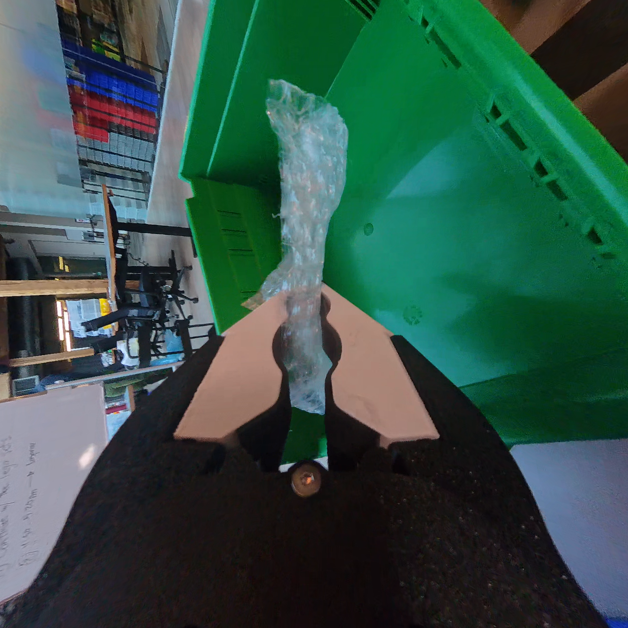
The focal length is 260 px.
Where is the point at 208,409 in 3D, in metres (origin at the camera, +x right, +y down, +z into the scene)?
(-0.028, 0.026, 0.070)

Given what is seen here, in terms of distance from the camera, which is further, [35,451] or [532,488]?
[35,451]

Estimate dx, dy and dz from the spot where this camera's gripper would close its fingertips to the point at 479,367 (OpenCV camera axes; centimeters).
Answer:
(9.9, 4.6, 0.4)

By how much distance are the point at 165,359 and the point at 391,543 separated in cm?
225.1

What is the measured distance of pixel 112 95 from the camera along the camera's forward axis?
3265 millimetres

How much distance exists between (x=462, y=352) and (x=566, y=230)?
0.261ft

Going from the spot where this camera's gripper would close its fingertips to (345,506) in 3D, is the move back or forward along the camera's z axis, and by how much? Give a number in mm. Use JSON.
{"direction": "back", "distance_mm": 104}

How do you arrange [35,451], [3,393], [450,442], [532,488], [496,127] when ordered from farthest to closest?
[3,393] → [35,451] → [532,488] → [496,127] → [450,442]

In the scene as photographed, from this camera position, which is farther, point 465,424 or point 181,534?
point 465,424

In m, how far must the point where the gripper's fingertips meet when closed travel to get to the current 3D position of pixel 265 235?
0.149

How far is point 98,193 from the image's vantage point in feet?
14.139

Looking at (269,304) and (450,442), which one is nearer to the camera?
(450,442)

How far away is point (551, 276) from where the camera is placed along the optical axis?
12.7 cm

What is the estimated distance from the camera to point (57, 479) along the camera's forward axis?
1.391m

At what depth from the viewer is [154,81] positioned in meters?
3.324

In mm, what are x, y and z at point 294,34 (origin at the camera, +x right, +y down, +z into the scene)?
(-14, -199, 188)

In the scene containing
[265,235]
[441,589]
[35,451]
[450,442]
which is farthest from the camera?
[35,451]

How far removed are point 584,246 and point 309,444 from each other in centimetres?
20.0

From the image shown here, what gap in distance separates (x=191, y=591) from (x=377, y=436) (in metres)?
0.044

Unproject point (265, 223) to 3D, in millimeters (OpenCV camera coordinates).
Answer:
(-52, -97, 281)

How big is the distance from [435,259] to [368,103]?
133 millimetres

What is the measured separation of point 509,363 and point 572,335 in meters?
0.031

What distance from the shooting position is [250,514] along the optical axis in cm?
4.7

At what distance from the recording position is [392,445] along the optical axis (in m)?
0.063

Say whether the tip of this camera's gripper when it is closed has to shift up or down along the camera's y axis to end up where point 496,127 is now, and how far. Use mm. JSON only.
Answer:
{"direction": "up", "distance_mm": 45}

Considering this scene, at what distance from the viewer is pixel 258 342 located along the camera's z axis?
0.305 feet

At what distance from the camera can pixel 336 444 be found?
0.080m
